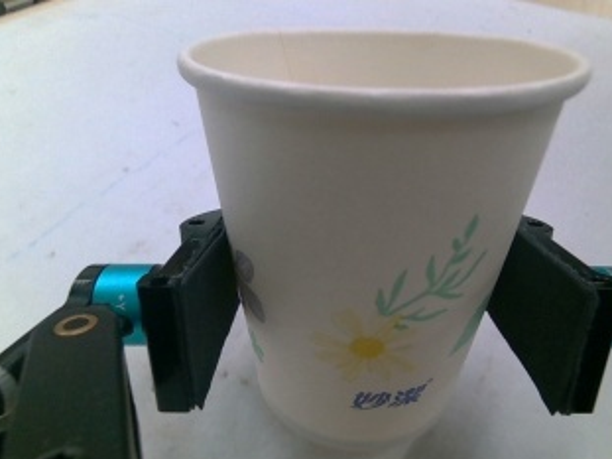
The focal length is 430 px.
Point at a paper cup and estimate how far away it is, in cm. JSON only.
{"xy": [378, 129], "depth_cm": 5.2}
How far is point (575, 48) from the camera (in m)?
0.276
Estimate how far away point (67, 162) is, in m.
0.190
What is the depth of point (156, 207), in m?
0.171
